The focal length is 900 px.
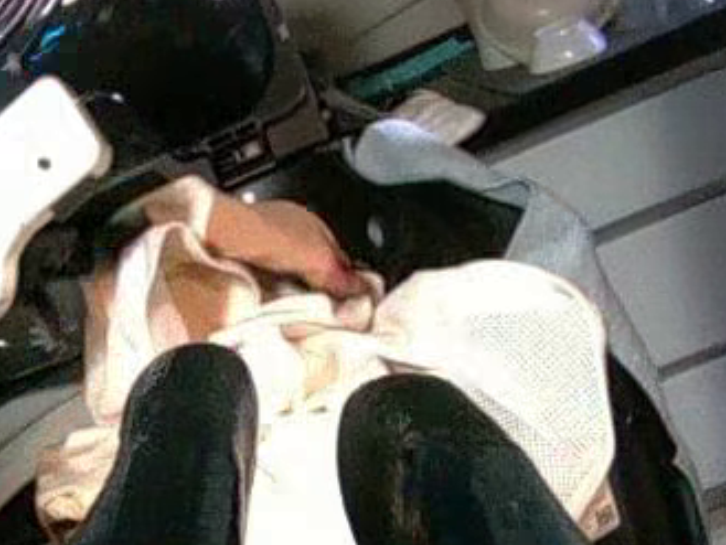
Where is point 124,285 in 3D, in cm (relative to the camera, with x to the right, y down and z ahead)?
(-10.3, 0.5, 37.8)

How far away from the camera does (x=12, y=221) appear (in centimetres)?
33.5

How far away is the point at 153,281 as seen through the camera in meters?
0.374

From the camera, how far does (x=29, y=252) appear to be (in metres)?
0.365

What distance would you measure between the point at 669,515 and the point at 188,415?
37.0 cm

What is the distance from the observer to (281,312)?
1.295 feet

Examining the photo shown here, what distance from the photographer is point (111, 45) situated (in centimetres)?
71.7

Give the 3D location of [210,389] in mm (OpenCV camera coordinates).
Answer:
(-16, 12, 92)

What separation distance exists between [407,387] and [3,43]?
2.298ft

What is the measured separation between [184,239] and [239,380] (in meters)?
0.292

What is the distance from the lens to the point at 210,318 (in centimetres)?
39.6

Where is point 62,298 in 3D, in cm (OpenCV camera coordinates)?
(-13.8, 1.2, 39.7)

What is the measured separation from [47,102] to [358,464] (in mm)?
281

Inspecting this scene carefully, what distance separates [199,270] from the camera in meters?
0.395

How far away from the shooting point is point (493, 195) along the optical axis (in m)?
0.481

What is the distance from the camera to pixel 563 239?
420 mm

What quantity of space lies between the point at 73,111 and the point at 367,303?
16.5cm
